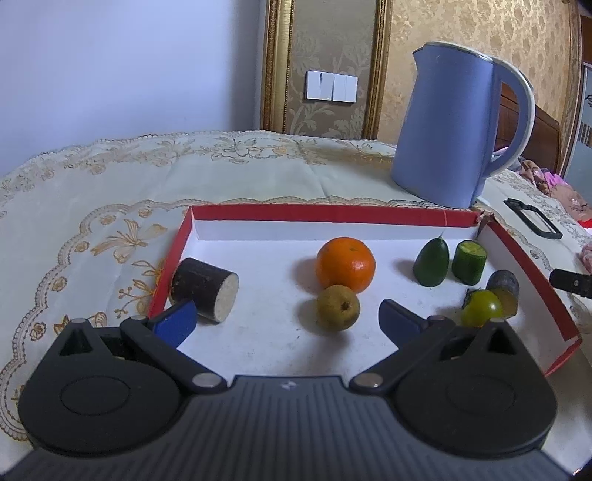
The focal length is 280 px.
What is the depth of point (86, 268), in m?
0.194
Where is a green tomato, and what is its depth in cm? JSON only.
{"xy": [484, 306], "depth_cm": 15.5}
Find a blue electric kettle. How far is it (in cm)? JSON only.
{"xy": [443, 161], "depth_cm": 32.0}
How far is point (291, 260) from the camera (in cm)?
22.6
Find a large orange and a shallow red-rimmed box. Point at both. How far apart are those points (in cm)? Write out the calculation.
Large orange: at (344, 261), depth ≈ 18.0 cm
Shallow red-rimmed box: at (270, 335), depth ≈ 16.6 cm
Gap across the image ≈ 6.6 cm
Depth gap = 18.0 - 16.6 = 1.4 cm
Total distance = sqrt(gap across the image^2 + depth gap^2) = sqrt(6.6^2 + 1.4^2) = 6.7 cm
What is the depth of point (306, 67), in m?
0.704
